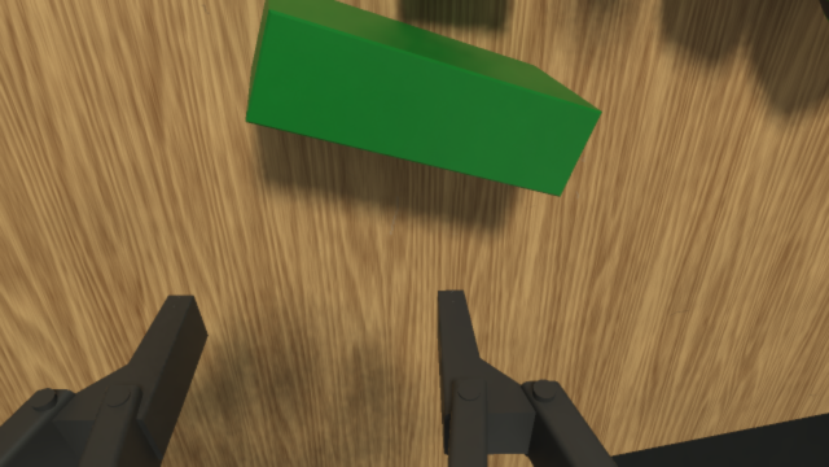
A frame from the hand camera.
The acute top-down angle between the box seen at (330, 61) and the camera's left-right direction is 19 degrees.
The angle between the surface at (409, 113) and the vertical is 90 degrees.
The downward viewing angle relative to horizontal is 57 degrees.
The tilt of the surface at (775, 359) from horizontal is 0 degrees.
